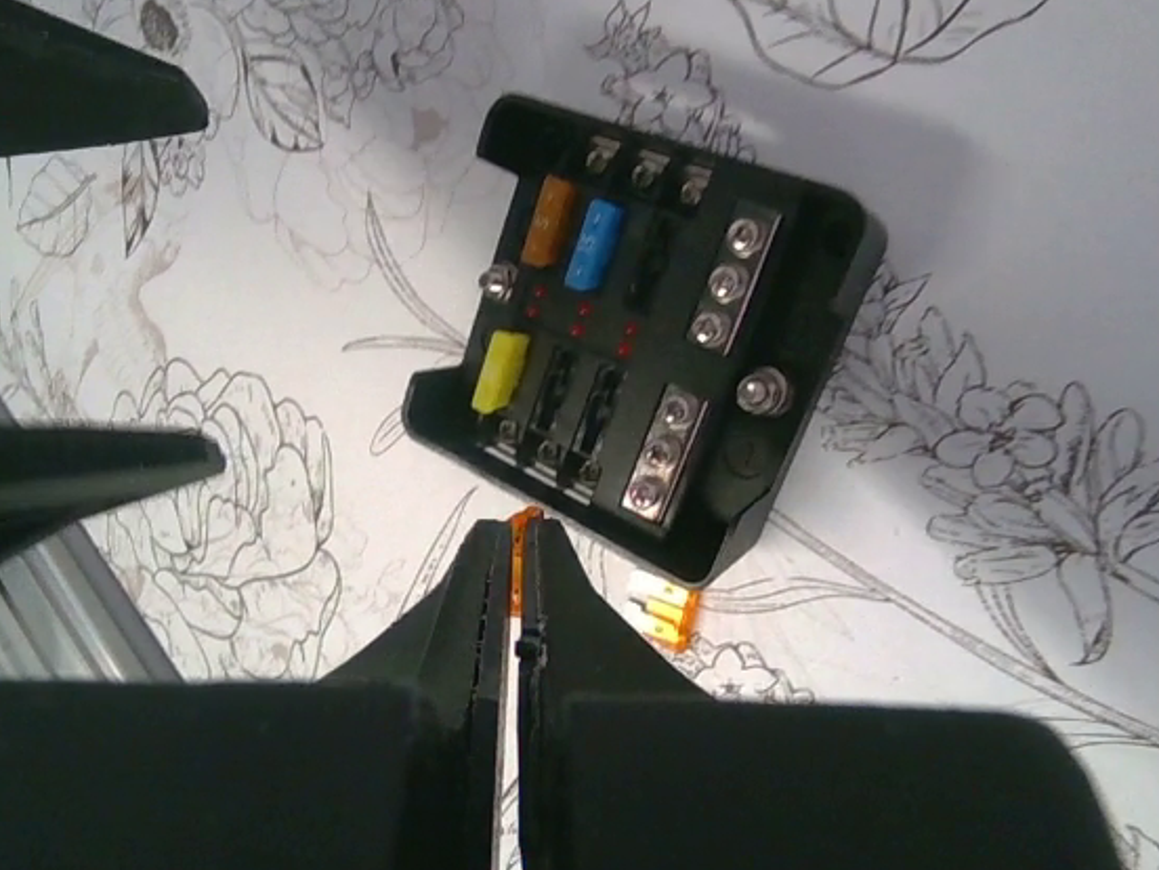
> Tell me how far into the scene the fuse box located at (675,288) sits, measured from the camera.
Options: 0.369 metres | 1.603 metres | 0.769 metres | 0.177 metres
0.177 metres
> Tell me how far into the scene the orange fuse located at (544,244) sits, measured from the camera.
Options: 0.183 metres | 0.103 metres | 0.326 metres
0.183 metres
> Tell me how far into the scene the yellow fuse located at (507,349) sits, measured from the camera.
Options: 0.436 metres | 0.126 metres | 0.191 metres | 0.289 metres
0.191 metres
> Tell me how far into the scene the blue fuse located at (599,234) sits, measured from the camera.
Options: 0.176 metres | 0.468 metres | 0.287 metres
0.176 metres
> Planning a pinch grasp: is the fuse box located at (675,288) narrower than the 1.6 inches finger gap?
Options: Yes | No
No
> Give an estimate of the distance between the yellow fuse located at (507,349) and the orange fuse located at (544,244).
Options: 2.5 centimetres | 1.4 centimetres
2.5 centimetres
